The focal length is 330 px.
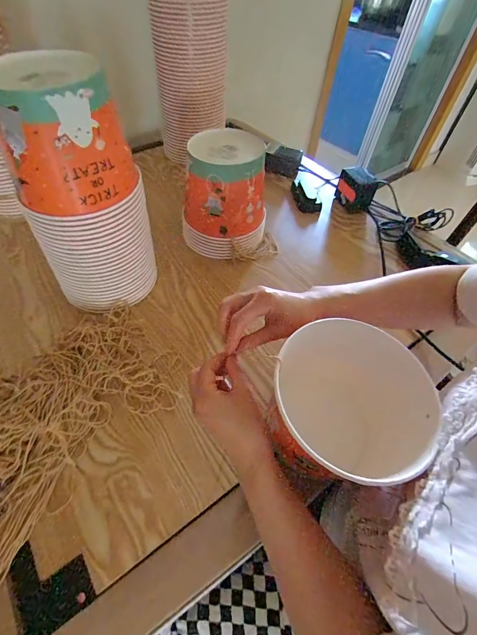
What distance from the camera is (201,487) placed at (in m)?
0.392

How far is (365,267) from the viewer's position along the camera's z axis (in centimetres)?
64.3

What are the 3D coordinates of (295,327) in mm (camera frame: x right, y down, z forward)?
(68, 10, 399)

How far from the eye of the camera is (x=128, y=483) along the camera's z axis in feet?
1.265

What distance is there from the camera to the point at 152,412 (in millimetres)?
432

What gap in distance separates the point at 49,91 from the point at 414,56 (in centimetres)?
252.2

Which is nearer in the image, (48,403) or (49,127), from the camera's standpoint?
(49,127)

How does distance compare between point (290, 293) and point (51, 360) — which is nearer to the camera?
point (290, 293)

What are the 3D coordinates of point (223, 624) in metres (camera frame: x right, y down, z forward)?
(-0.021, 0.400, 0.449)

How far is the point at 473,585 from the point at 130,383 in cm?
37.5

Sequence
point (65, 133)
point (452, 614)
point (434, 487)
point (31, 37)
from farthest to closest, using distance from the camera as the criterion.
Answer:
point (31, 37) → point (65, 133) → point (434, 487) → point (452, 614)

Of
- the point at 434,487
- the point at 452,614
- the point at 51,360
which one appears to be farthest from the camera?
the point at 51,360

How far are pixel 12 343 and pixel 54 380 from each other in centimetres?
12.3

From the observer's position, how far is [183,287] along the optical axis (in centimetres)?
57.2

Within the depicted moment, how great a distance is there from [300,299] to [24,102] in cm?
35.3

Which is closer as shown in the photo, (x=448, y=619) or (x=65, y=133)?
(x=448, y=619)

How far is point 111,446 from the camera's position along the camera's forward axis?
40.5cm

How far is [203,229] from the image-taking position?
23.11 inches

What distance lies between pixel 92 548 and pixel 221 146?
58.4cm

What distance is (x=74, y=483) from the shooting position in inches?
14.74

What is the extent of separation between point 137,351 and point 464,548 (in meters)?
0.399

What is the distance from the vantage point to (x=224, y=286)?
0.576m

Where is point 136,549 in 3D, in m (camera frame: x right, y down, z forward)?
(-0.109, 0.244, 0.352)
